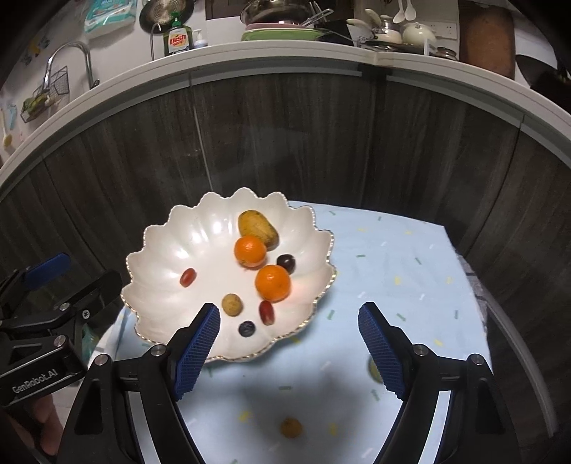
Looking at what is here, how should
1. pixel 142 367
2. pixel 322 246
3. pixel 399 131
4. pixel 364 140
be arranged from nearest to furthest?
pixel 142 367, pixel 322 246, pixel 399 131, pixel 364 140

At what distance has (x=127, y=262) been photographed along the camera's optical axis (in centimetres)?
24.3

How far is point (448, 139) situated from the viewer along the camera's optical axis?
0.312 metres

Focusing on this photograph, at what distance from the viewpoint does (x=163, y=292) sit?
0.276 metres

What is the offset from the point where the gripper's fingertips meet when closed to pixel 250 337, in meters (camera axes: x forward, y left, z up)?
(0.110, 0.045, -0.071)

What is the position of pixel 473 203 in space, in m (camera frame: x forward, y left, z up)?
(0.307, -0.355, 0.082)

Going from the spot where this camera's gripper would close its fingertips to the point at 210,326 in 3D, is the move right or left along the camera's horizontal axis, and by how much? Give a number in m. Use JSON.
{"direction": "left", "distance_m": 0.040}

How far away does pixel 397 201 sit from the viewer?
52.6 centimetres

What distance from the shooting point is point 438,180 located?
37.7 cm

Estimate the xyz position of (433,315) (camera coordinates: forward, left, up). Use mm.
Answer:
(248, -202, -98)

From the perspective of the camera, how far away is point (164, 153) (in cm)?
37.9

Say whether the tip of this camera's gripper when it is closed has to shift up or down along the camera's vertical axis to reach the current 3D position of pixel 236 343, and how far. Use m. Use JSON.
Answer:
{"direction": "down", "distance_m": 0.077}

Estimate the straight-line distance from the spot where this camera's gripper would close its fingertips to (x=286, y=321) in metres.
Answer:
0.124

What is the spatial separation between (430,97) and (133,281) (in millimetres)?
610

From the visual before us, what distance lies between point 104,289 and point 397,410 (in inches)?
11.27

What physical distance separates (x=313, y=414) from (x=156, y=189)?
506 mm

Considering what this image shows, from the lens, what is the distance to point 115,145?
0.313 m

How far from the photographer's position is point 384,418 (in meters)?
0.166

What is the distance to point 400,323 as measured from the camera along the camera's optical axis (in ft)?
0.822

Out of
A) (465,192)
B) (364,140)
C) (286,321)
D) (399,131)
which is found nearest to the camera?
(286,321)

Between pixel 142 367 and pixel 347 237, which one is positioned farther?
pixel 347 237

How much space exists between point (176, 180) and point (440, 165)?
22.52 inches

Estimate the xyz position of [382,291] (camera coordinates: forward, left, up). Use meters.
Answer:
(0.289, -0.134, -0.065)

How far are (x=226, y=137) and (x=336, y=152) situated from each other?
0.940ft

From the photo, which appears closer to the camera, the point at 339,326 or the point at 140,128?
the point at 339,326

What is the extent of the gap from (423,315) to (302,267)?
0.187 metres
